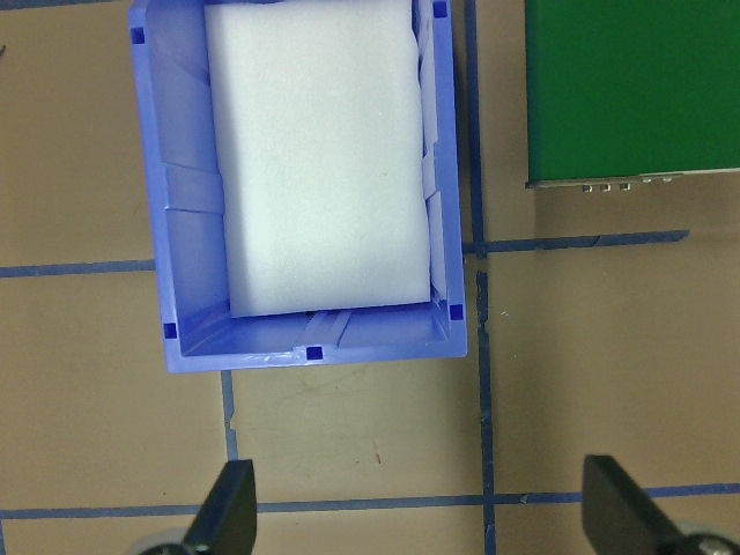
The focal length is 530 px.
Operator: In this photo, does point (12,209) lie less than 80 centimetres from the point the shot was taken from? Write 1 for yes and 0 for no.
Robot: 1
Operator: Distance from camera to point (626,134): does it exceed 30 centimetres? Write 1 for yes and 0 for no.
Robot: 1
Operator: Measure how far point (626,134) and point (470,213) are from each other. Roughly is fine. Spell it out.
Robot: fourteen centimetres
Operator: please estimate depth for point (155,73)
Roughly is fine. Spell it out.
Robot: thirty-four centimetres
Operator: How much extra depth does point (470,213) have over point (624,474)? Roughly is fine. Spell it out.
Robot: thirty-four centimetres
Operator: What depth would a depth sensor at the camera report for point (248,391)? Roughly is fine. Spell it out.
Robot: fifty centimetres
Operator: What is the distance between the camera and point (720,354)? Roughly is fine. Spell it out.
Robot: forty-seven centimetres
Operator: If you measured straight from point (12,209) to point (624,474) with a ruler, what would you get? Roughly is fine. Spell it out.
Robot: fifty-four centimetres
